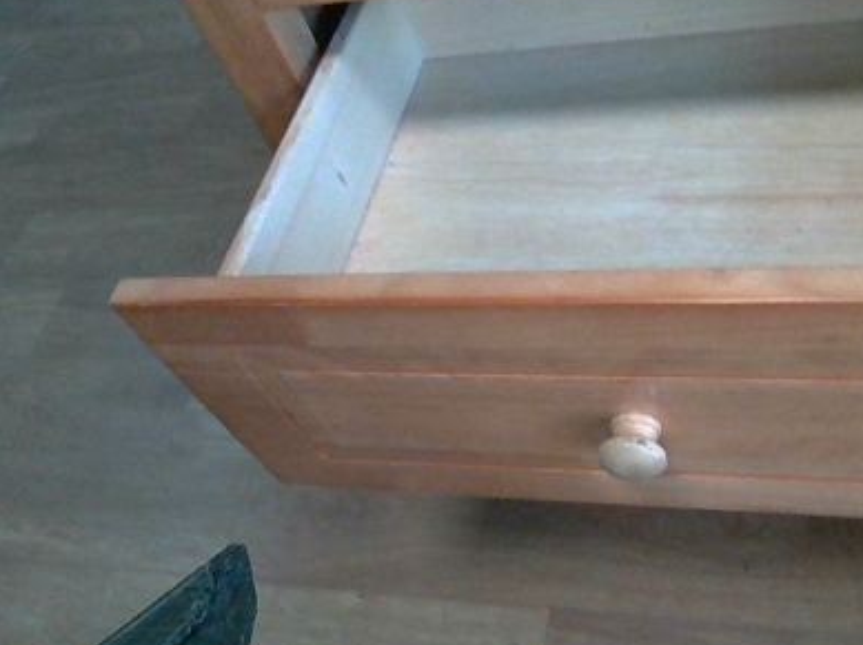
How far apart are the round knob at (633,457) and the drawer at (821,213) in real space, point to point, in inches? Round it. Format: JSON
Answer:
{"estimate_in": 7}
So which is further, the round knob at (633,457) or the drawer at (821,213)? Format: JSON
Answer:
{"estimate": "drawer"}
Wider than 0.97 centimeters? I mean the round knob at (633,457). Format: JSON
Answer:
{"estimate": true}
